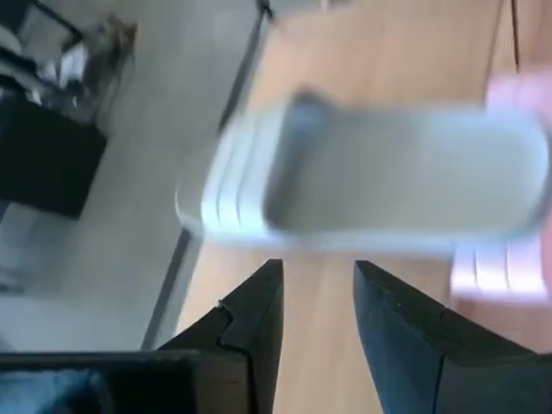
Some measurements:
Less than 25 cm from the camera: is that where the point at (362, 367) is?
no
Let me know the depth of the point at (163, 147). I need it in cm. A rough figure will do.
221 cm
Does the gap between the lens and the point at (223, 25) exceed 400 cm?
no
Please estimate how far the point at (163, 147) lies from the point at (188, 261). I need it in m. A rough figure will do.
0.79 m
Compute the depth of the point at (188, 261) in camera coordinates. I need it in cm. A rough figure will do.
178 cm
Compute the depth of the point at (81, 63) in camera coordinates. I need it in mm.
3167 mm
